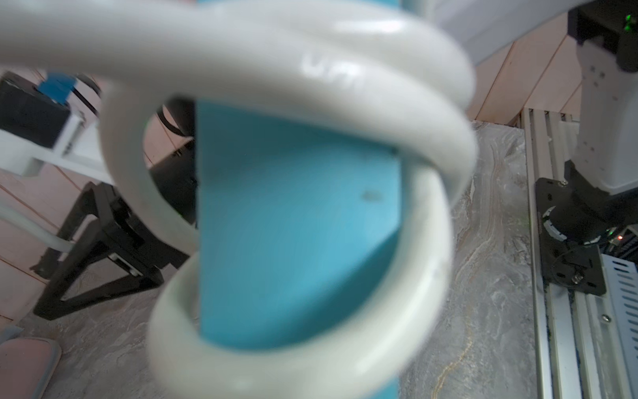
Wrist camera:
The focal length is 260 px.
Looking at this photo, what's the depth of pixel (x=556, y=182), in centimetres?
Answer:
50.7
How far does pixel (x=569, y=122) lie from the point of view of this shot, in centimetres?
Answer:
61.5
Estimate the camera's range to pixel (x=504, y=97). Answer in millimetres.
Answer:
653
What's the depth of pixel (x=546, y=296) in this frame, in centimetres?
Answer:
40.1
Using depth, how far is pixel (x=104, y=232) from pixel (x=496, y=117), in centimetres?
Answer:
79.7
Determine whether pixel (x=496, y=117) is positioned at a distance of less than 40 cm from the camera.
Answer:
No.
